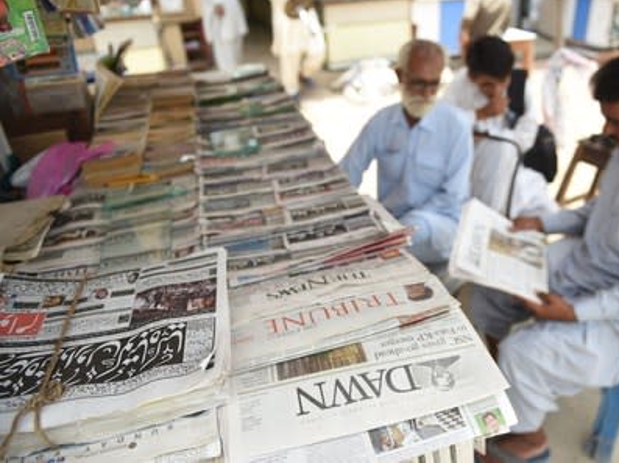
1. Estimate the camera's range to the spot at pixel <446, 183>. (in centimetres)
Somewhere near 191.9 centimetres.
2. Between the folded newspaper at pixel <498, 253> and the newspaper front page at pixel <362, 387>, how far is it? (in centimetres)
I'd say 70.6 centimetres.
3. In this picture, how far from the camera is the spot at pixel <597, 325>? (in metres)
Looks like 1.511 metres.
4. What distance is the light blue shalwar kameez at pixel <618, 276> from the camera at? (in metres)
Close to 1.601 metres.
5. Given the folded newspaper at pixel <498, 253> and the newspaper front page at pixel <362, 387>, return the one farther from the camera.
The folded newspaper, by depth.
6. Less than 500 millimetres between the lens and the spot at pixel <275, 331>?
no
